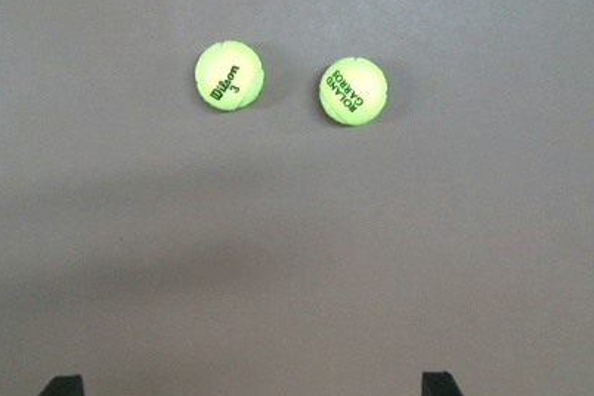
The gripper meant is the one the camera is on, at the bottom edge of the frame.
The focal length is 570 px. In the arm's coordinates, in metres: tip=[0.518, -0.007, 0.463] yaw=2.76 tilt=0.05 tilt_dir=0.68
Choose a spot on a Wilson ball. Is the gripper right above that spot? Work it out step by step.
Wilson ball: at (229, 74)
Going straight down, the gripper lands at: (286, 163)
Gap right in the picture: about -0.052 m
Gap up in the picture: about 0.095 m
Picture right, in the arm's axes = (cos(yaw), sin(yaw)) = (cos(2.76), sin(2.76)) = (-0.928, 0.372)
Picture up, in the arm's axes = (-sin(yaw), cos(yaw)) = (-0.372, -0.928)
Move = gap right * picture right + gap up * picture up = -0.052 * (-0.928, 0.372) + 0.095 * (-0.372, -0.928) = (0.013, -0.108) m
New position = tip + move = (0.518, -0.007) + (0.013, -0.108) = (0.531, -0.115) m
Length of the move = sqrt(0.013^2 + (-0.108)^2) = 0.109 m
Lined up (within 0.02 m)? 0.109 >= 0.02, so no
